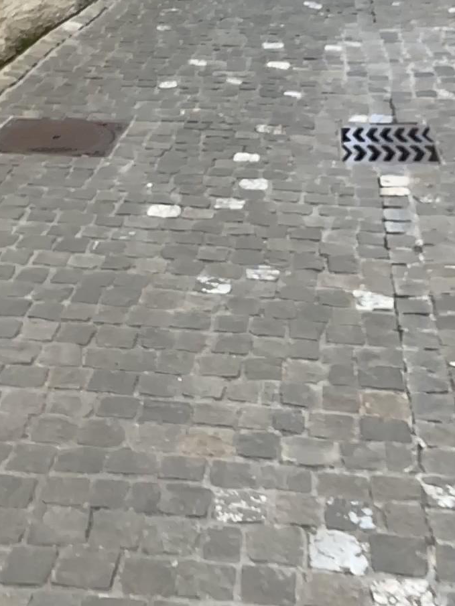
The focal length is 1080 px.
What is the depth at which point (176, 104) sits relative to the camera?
4.63 m

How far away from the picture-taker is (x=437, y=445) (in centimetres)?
232

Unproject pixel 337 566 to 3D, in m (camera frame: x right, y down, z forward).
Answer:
(0.19, 0.46, 1.97)

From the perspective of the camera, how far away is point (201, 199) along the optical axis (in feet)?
11.7

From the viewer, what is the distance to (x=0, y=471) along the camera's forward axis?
2.19 meters

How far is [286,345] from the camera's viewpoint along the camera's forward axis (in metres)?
2.70

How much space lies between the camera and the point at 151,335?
2.73 m

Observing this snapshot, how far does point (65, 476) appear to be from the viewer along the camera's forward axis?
218cm

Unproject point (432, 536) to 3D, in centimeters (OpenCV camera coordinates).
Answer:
(38, 43, 206)

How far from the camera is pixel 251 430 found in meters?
2.35

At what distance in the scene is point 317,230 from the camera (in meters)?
3.37
